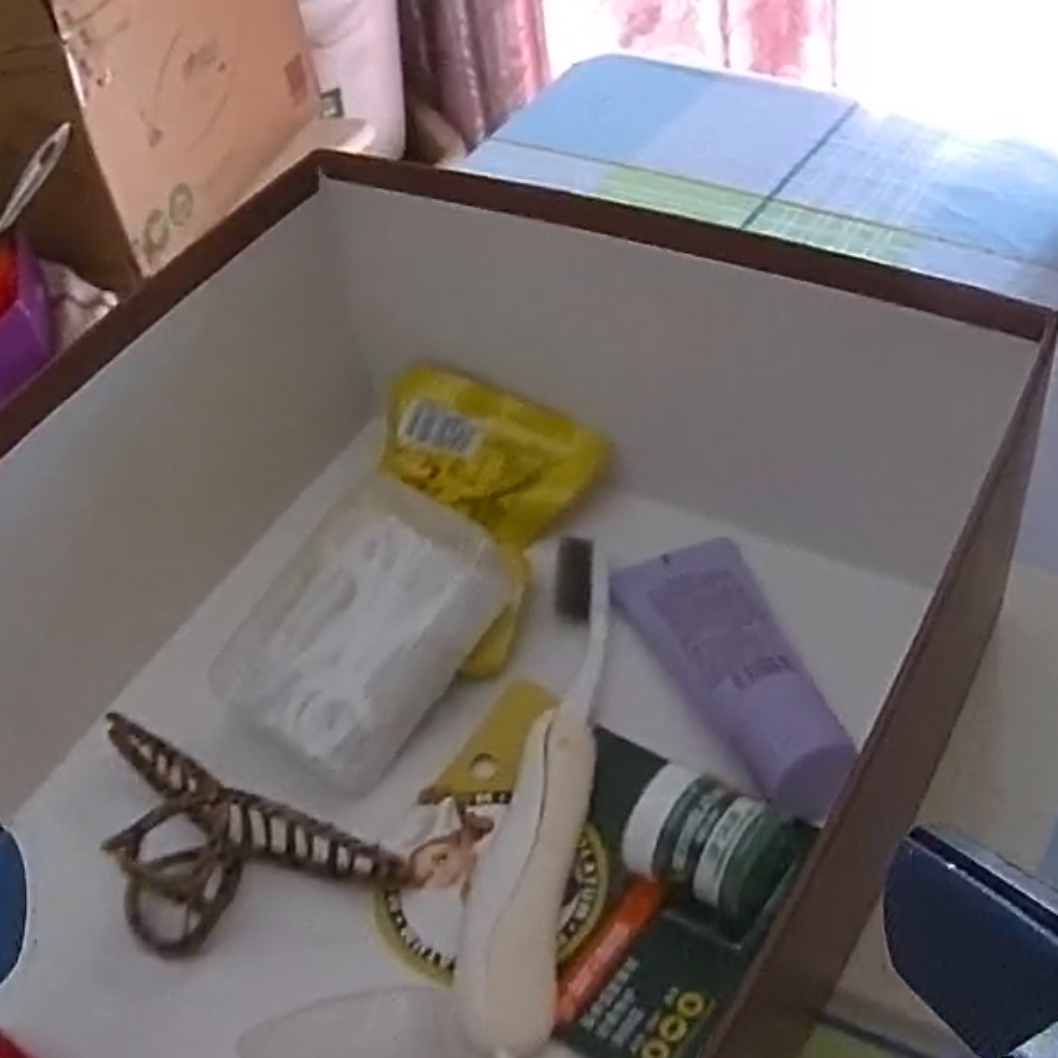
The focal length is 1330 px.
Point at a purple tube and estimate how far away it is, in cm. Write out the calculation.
Pixel: (726, 650)
Opposite edges: (693, 713), (792, 644)
Apparent size = sqrt((792 - 693)**2 + (713 - 644)**2) = 121 px
Physical size ~ 3.5 cm
Depth = focal length * physical size / apparent size = 1330 * 3.5 / 121 = 38.5 cm
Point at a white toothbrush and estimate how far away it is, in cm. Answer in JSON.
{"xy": [539, 868], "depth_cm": 34.3}
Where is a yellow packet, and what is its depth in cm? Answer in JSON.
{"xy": [495, 435], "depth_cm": 44.3}
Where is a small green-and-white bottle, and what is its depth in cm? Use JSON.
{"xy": [705, 833], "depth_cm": 32.3}
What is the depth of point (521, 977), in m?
0.320
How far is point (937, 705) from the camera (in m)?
0.302
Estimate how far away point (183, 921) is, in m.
0.354
